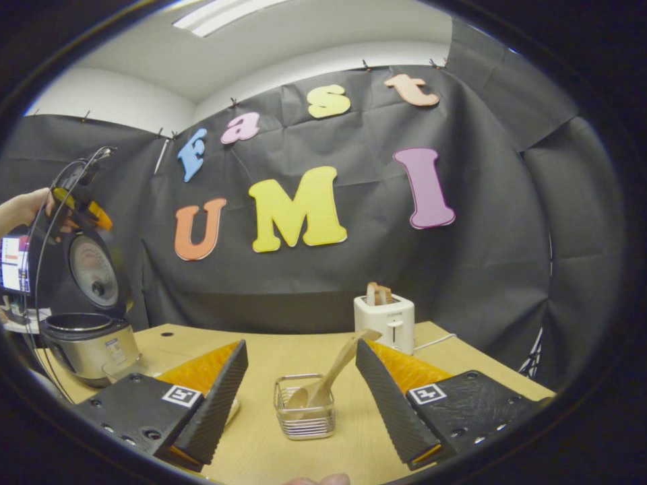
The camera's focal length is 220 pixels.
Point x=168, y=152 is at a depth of 44.6 inches.
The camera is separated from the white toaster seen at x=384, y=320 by 17.8 inches.
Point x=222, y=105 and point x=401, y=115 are 84.1 inches apart.
